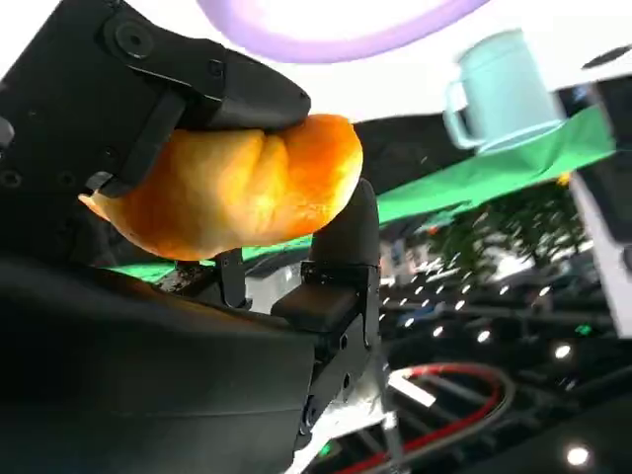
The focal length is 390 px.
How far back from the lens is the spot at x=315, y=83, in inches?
Its depth is about 14.0 in.
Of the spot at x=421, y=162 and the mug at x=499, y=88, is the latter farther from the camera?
No
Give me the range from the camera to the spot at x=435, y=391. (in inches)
Its depth is about 174.4 in.
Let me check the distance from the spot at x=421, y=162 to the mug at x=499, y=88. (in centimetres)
approx 48.6 cm
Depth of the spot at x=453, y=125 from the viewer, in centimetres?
The camera is 38.9 cm from the spot at x=453, y=125.
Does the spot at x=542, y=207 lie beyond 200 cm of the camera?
Yes
